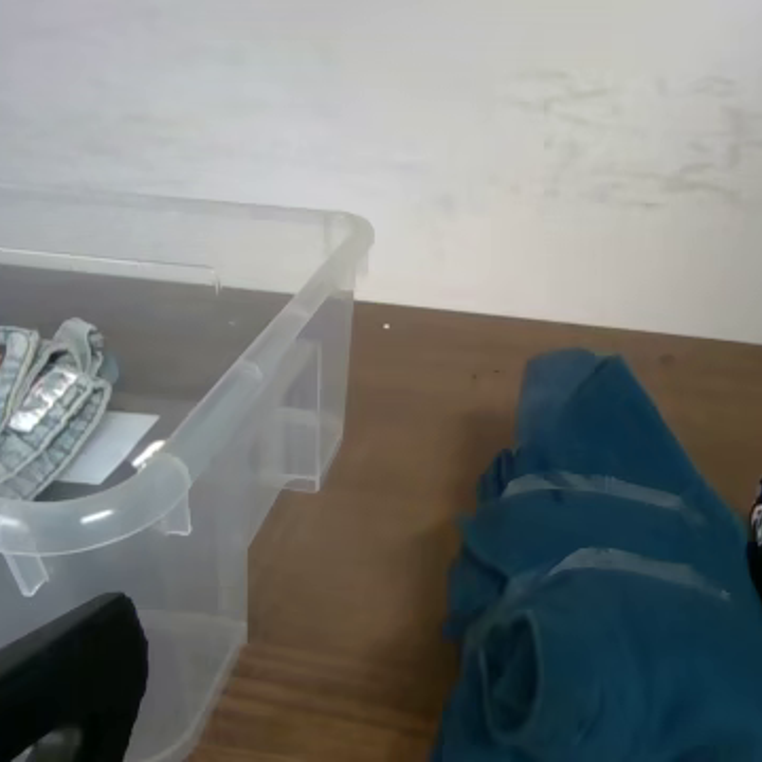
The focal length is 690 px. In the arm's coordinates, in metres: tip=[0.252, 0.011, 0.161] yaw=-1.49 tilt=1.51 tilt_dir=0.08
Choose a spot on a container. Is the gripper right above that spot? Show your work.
Container: at (210, 284)
Going straight down, the gripper lands: below the picture
Offset right in the picture ≈ -0.159 m
Offset up in the picture ≈ 0.331 m
Picture right, in the arm's axes = (cos(yaw), sin(yaw)) = (cos(-1.49), sin(-1.49)) = (0.081, -0.997)
Picture up, in the arm's axes = (-sin(yaw), cos(yaw)) = (0.997, 0.081)
Move = offset right × picture right + offset up × picture up = -0.159 × (0.081, -0.997) + 0.331 × (0.997, 0.081) = (0.317, 0.185) m
Target = tip + move = (0.252, 0.011) + (0.317, 0.185) = (0.569, 0.196) m
Length of the move = √(0.317² + 0.185²) = 0.367 m
Lined up (within 0.02 m)? 0.367 ≥ 0.02, so no
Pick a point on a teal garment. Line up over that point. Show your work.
Teal garment: at (629, 665)
Going straight down, the gripper lands: below the picture
Offset right in the picture ≈ 0.052 m
Offset up in the picture ≈ 0.070 m
Picture right, in the arm's axes = (cos(yaw), sin(yaw)) = (cos(-1.49), sin(-1.49)) = (0.081, -0.997)
Picture up, in the arm's axes = (-sin(yaw), cos(yaw)) = (0.997, 0.081)
Move = offset right × picture right + offset up × picture up = 0.052 × (0.081, -0.997) + 0.070 × (0.997, 0.081) = (0.074, -0.046) m
Target = tip + move = (0.252, 0.011) + (0.074, -0.046) = (0.326, -0.035) m
Length of the move = √(0.074² + (-0.046)²) = 0.087 m
Lined up before the move (within 0.02 m)? 0.087 ≥ 0.02, so no
